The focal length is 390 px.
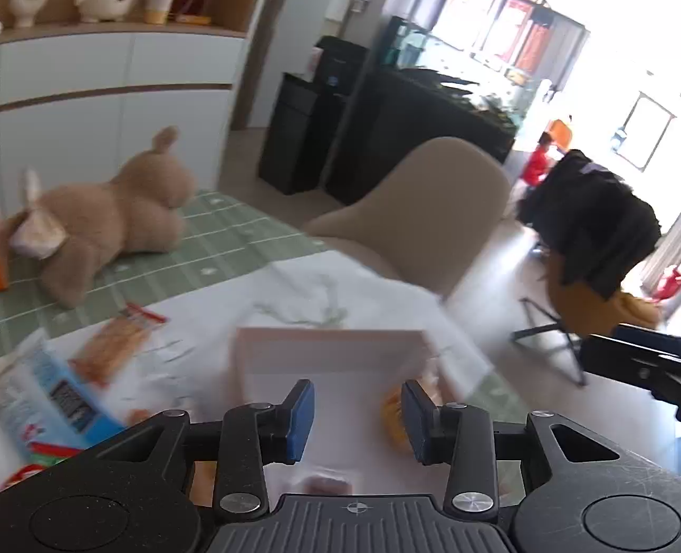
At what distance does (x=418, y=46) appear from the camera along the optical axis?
2048 mm

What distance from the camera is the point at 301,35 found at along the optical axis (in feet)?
9.032

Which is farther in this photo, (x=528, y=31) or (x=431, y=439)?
(x=528, y=31)

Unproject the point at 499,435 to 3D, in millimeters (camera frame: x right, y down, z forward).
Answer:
(39, 39, 87)

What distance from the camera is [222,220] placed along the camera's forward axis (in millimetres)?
568

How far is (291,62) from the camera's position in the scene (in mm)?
2855

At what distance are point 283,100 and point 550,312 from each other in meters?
2.175

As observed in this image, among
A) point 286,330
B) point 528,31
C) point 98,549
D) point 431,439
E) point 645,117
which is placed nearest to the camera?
point 98,549

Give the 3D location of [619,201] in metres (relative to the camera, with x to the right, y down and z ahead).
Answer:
(1.107, -0.314, 1.271)

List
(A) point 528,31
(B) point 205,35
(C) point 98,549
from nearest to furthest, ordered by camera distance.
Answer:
(C) point 98,549, (B) point 205,35, (A) point 528,31

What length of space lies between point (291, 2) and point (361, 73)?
115.2 centimetres

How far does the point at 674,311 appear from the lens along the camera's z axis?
2998mm

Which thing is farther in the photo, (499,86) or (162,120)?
(499,86)

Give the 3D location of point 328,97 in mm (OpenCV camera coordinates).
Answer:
(-72, -1021, 2091)

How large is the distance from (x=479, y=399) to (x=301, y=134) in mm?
2016

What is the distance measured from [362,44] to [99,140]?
1645 millimetres

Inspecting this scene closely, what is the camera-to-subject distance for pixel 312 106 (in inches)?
80.96

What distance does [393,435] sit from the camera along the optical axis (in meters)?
0.354

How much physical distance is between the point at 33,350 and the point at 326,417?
29.0 centimetres

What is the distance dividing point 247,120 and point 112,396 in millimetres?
3083

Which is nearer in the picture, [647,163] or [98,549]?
[98,549]

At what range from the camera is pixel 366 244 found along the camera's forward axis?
1.282 meters

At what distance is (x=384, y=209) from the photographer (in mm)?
1230
